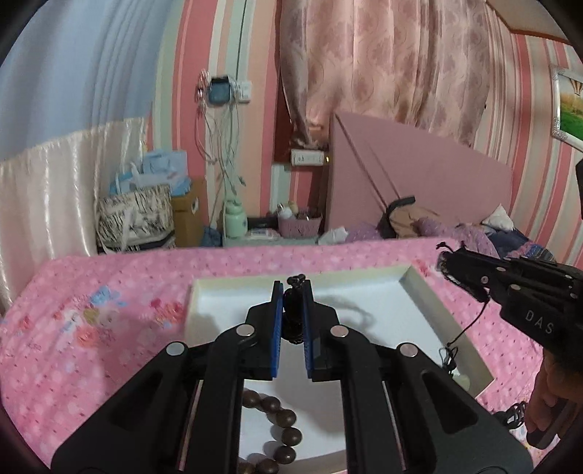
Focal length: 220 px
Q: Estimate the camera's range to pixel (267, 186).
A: 100.0cm
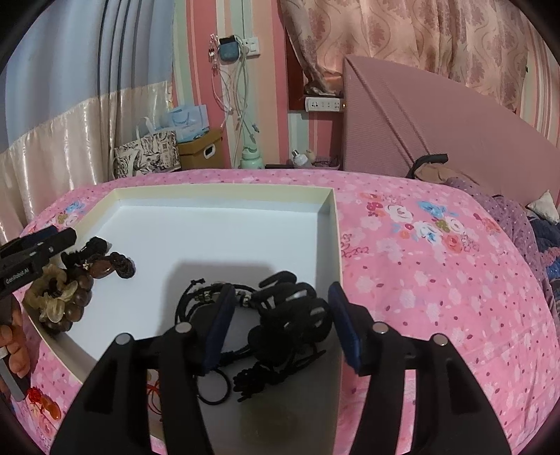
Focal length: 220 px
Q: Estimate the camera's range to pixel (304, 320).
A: 10.2cm
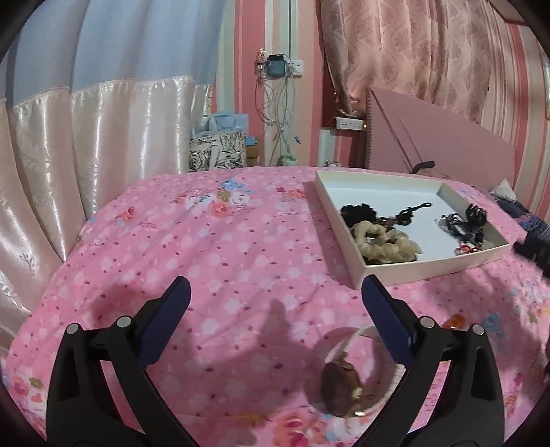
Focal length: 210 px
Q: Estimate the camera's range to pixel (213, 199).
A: 30.9cm
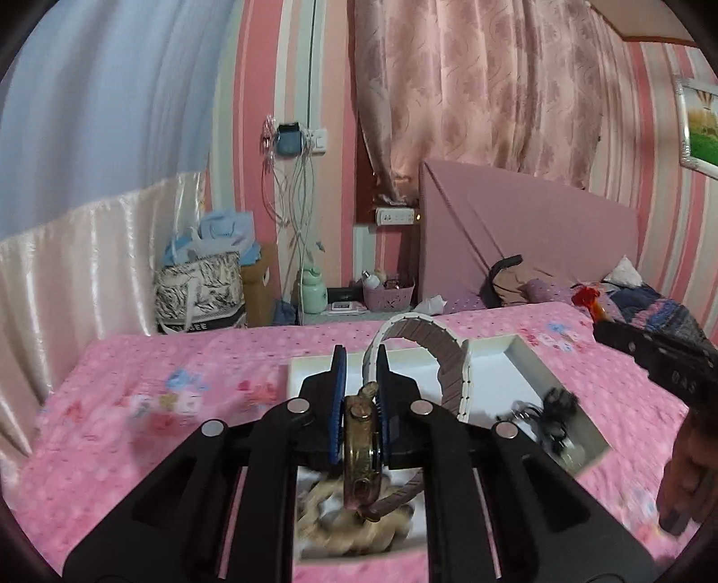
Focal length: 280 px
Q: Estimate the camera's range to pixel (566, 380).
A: 30.0cm
